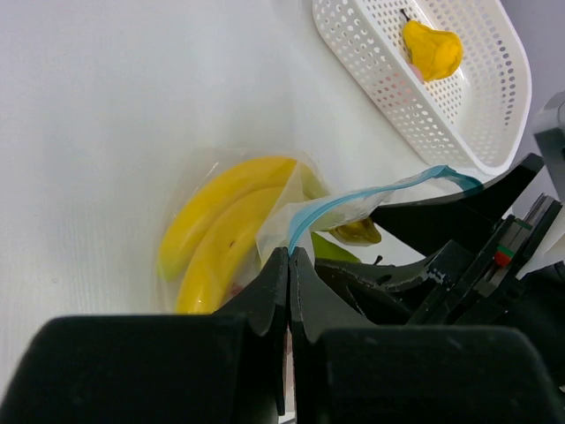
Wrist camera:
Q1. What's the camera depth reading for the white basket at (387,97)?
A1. 0.409 m

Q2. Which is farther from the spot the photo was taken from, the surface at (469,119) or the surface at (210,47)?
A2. the surface at (469,119)

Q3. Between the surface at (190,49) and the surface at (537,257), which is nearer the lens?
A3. the surface at (537,257)

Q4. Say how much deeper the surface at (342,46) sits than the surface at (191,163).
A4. 0.074 m

